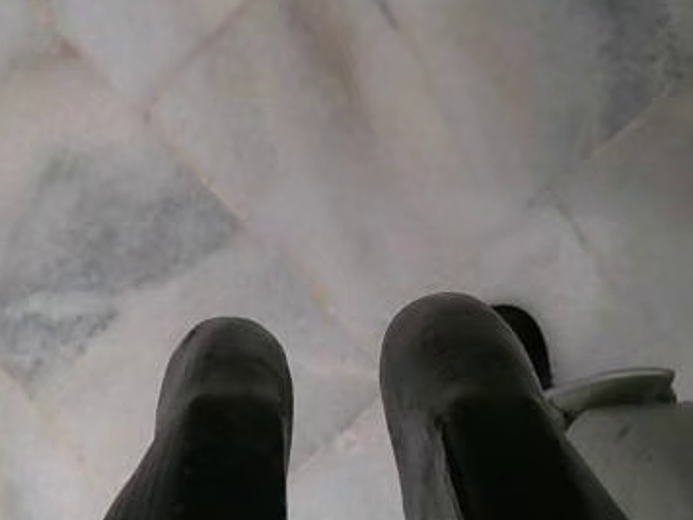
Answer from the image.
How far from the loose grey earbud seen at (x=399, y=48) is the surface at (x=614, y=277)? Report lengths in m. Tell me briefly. I can't tell, because I don't see any loose grey earbud.
